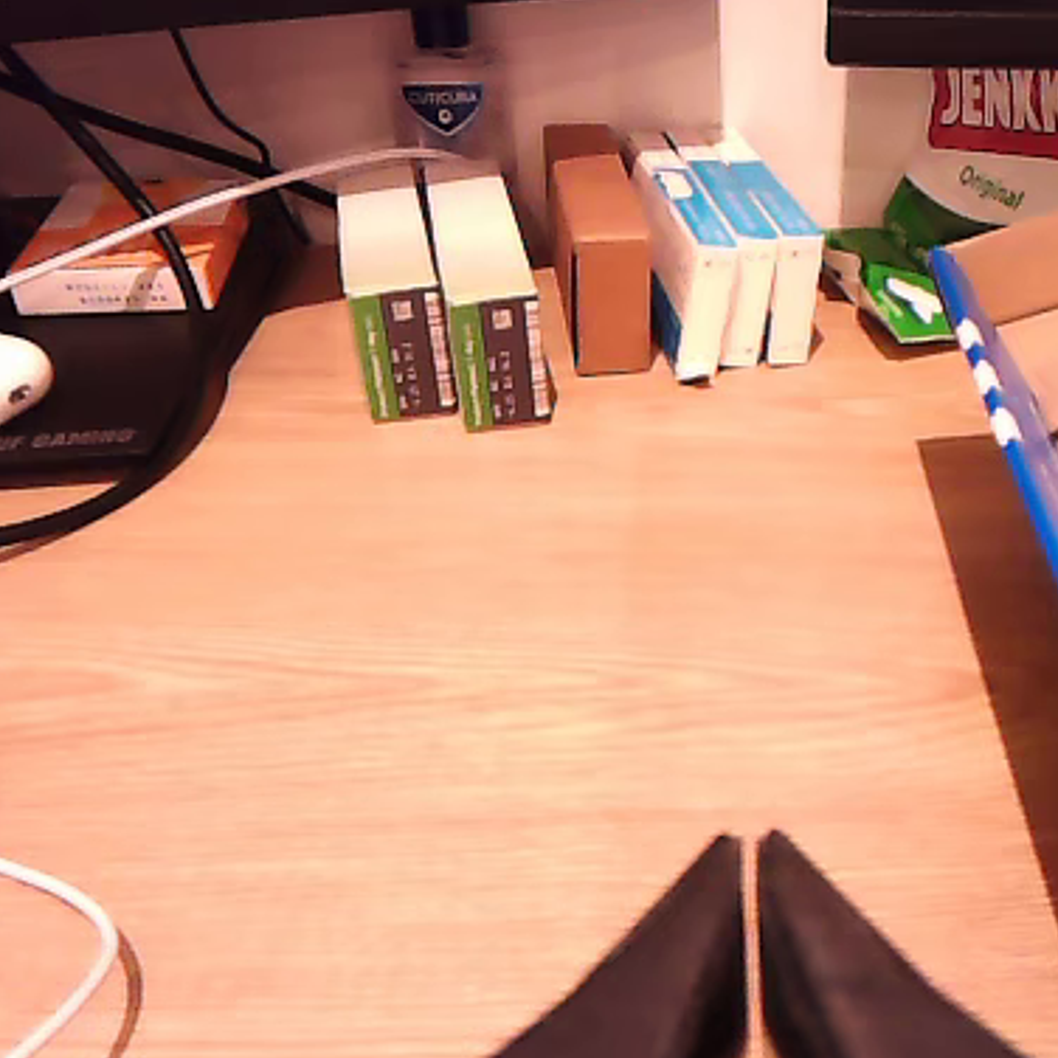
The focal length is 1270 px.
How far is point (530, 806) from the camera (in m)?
0.307
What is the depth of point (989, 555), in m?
0.393
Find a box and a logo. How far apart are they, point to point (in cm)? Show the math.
Box: at (384, 246), depth ≈ 47.0 cm
Logo: at (1039, 113), depth ≈ 51.5 cm
Gap across the image ≈ 26.1 cm
Depth gap = 51.5 − 47.0 = 4.5 cm
Straight-line distance = √(gap across the image² + depth gap²) = √(26.1² + 4.5²) = 26.5 cm
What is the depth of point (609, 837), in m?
0.299
